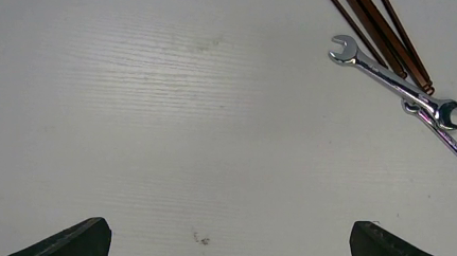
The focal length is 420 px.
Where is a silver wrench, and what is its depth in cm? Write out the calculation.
Position in the image: (438, 108)
Edges: (342, 50), (450, 116)
Apparent span = sqrt((450 - 342)^2 + (116 - 50)^2) = 127 px
Real span: about 13.0 cm
Distance from the camera = focal length * real span / apparent span = 420 * 13.0 / 127 = 43.0 cm
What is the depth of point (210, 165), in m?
0.39
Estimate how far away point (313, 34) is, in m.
0.41
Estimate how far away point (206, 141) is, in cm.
39.3
